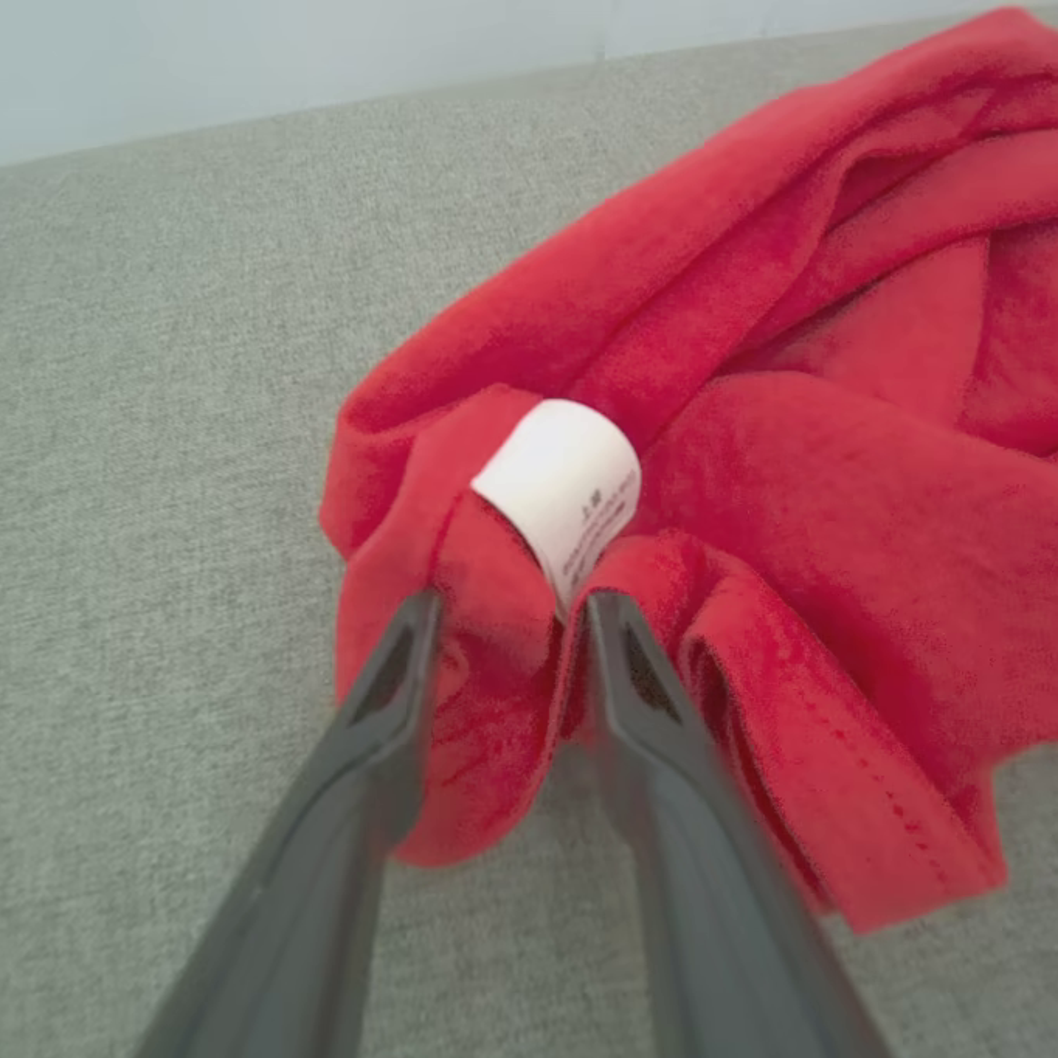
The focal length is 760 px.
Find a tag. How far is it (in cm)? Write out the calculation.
Pixel: (567, 487)
Edge pixels: (496, 451), (610, 542)
Apparent span = sqrt((610 - 496)^2 + (542 - 451)^2) = 146 px
Physical span ≈ 2.1 cm
Distance from the camera = focal length * physical span / apparent span = 760 * 2.1 / 146 = 10.9 cm
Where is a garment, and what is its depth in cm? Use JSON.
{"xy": [987, 464], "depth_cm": 9.5}
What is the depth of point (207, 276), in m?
0.203
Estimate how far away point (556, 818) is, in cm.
11.8
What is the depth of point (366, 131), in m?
0.250
